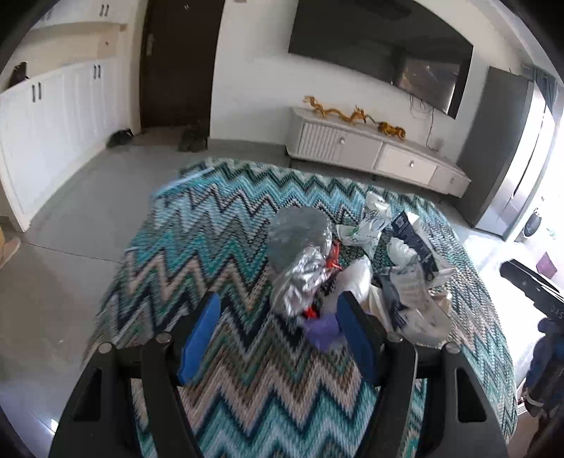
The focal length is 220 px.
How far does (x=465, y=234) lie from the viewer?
1.369 m

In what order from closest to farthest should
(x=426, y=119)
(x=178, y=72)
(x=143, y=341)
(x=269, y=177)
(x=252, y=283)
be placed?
(x=143, y=341), (x=252, y=283), (x=269, y=177), (x=426, y=119), (x=178, y=72)

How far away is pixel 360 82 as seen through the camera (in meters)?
1.198

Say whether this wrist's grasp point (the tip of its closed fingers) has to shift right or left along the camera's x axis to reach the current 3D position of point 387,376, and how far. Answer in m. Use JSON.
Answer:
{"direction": "right", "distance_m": 0.037}

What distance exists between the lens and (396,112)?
1.357 m

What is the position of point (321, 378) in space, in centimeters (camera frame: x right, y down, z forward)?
(3.7, 12.4, 15.9)

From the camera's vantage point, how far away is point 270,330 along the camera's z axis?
0.613 ft

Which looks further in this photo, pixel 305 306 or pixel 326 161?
pixel 326 161

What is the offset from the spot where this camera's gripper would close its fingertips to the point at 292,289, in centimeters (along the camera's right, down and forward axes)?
(1.0, 0.3, 2.5)

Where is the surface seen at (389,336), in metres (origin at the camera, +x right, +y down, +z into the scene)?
(0.044, 0.040, 0.072)

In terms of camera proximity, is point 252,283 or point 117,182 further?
point 117,182

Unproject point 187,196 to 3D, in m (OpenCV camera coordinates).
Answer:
(-0.137, -0.061, 0.299)

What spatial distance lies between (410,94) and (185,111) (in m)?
2.113

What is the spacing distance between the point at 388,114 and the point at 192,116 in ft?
6.093

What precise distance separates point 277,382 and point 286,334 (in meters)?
0.047

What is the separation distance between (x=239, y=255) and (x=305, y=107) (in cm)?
147.4

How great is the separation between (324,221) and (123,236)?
0.969m

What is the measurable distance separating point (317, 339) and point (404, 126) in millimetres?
1938

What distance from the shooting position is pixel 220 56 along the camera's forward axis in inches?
42.04

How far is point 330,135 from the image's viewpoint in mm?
1245

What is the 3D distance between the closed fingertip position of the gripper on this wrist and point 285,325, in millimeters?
79

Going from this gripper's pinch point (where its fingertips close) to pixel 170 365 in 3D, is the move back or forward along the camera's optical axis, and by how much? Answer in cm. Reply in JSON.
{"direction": "back", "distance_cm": 7.1}

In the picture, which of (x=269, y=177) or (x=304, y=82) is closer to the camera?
(x=269, y=177)

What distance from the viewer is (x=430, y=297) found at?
6.65 inches

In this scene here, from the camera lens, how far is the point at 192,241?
244mm

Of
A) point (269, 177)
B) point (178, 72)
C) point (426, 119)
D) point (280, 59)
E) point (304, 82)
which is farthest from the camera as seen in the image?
point (178, 72)

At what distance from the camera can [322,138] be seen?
1260mm
